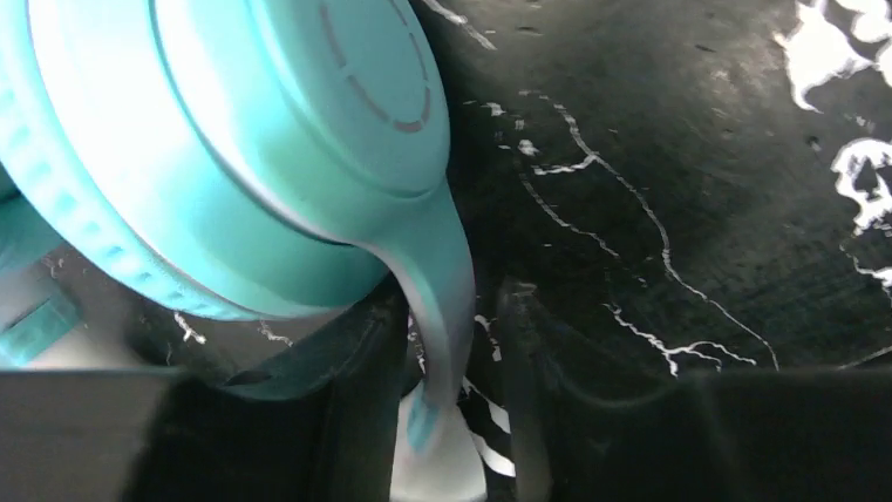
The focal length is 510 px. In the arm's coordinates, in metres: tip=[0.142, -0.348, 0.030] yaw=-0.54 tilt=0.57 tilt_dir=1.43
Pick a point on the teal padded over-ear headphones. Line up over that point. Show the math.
Teal padded over-ear headphones: at (206, 90)
Spot straight below the gripper: (450, 285)
Error right in the picture ~ -0.028 m
Error up in the picture ~ 0.061 m
Picture right, in the arm's axes = (cos(yaw), sin(yaw)) = (cos(-0.54), sin(-0.54)) = (0.858, -0.514)
Picture up, in the arm's axes = (-sin(yaw), cos(yaw)) = (0.514, 0.858)
Move = error right * picture right + error up * picture up = -0.028 * (0.858, -0.514) + 0.061 * (0.514, 0.858) = (0.007, 0.067) m
New position = tip + move = (0.142, -0.348) + (0.007, 0.067) = (0.149, -0.281) m
Length of the move = sqrt(0.007**2 + 0.067**2) = 0.067 m
Lined up before moving (within 0.02 m)? 0.067 >= 0.02, so no
